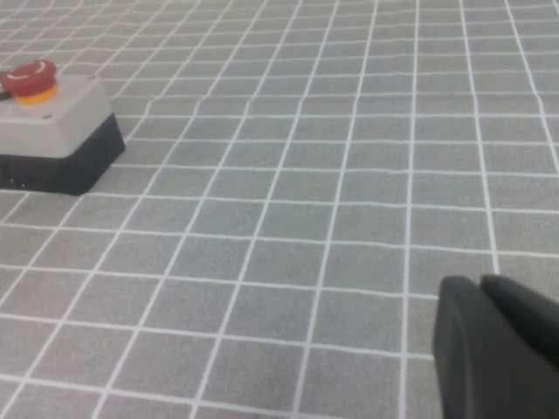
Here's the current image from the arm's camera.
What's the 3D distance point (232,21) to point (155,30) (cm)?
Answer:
Around 9 centimeters, point to point.
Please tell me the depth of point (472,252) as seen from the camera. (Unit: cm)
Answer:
It's 29 centimeters away.
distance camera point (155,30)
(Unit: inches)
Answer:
That's 25 inches.
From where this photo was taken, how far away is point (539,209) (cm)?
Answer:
31 centimeters or so.
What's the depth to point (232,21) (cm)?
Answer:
62 centimeters, roughly.
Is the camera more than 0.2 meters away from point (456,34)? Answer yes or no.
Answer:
yes
